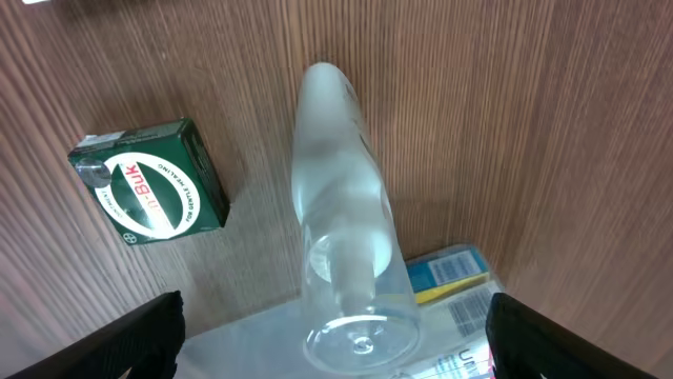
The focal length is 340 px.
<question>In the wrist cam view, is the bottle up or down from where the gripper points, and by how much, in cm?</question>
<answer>up: 1.1</answer>
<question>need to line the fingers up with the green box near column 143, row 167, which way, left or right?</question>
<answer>left</answer>
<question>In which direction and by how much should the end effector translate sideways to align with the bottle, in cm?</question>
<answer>right: 0.6</answer>
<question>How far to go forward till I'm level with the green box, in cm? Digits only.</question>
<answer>9.4</answer>
